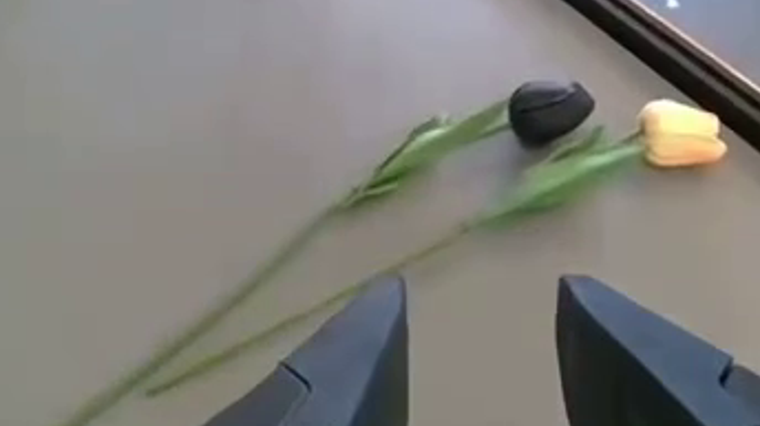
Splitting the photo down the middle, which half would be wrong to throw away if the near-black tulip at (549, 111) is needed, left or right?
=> right
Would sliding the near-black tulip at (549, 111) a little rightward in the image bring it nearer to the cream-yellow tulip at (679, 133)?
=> yes
